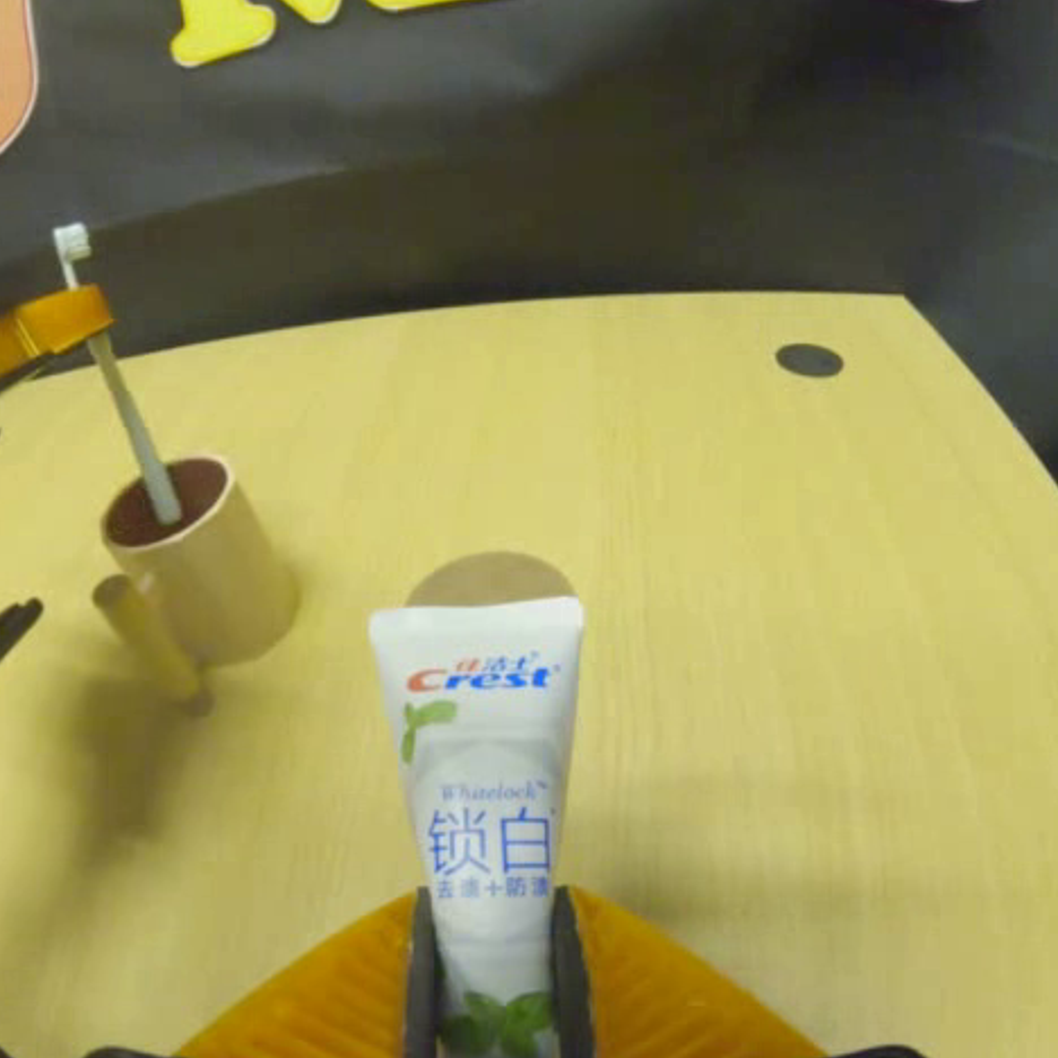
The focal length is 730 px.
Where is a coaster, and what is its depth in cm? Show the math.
Pixel: (489, 579)
Opposite edges: (426, 578), (566, 578)
Size in pixels = 566 − 426 = 140 px
Physical size ≈ 7.2 cm
Distance = focal length × physical size / size in pixels = 730 × 7.2 / 140 = 37.5 cm
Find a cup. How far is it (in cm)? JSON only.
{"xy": [202, 559], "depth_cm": 29.6}
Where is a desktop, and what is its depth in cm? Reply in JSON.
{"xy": [824, 690], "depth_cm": 29.7}
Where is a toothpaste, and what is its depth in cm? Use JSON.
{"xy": [489, 826], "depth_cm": 13.0}
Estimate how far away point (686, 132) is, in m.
0.493
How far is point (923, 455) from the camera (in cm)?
40.7
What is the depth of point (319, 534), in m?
0.416
